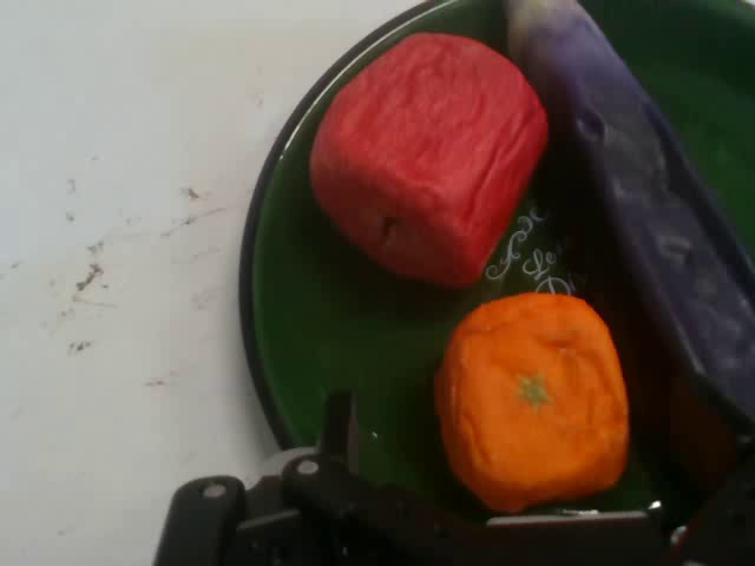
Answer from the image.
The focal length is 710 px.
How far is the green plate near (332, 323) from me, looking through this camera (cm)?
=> 23.6 centimetres or so.
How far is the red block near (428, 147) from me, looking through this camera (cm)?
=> 20.1 centimetres or so.
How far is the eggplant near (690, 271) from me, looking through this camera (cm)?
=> 21.0 centimetres or so.
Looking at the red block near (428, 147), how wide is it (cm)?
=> Maybe 6.3 centimetres.
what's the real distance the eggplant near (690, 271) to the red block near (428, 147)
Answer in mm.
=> Straight line: 85 millimetres.
